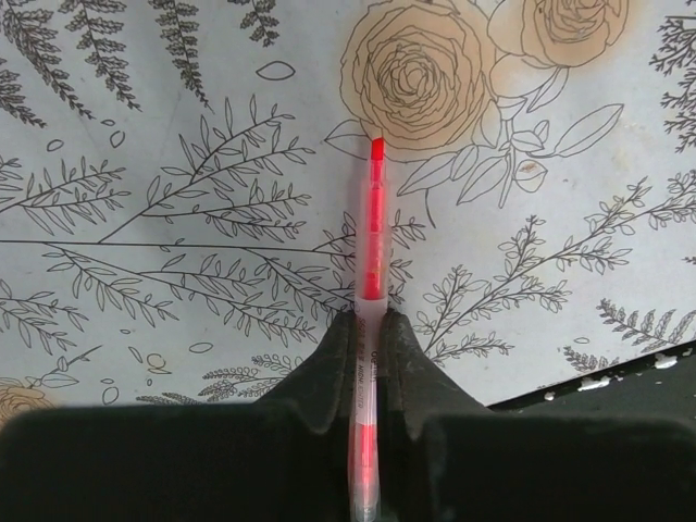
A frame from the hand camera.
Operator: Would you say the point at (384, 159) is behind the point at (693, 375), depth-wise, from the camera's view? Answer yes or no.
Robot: No
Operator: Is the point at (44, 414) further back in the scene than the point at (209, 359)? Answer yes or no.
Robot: No
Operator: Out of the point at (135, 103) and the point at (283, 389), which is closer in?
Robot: point at (283, 389)
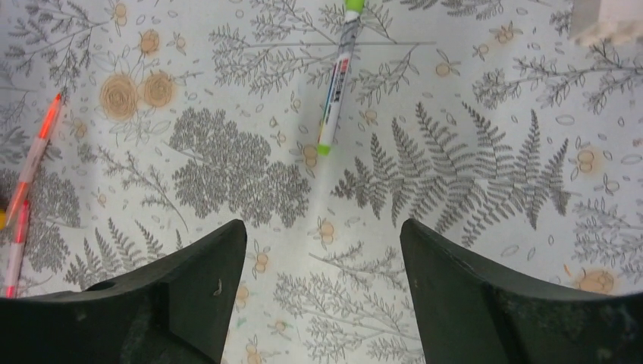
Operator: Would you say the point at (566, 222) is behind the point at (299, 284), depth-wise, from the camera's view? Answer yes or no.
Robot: No
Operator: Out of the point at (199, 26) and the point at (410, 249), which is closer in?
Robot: point at (410, 249)
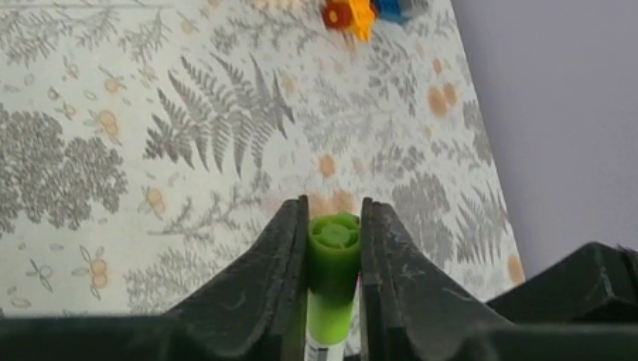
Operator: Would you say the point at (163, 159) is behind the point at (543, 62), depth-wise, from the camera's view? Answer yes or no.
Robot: No
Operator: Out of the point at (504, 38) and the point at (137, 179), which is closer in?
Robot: point at (137, 179)
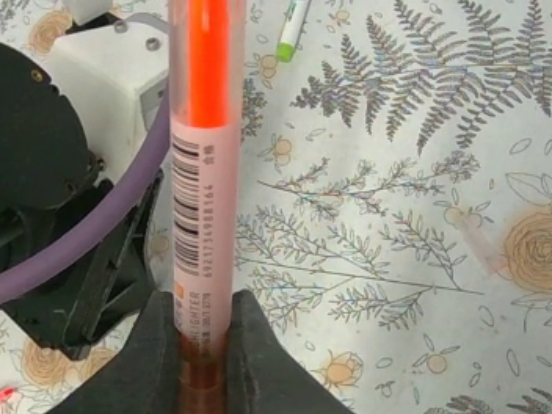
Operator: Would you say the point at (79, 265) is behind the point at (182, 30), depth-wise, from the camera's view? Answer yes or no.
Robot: Yes
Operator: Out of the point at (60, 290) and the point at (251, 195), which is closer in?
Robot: point at (60, 290)
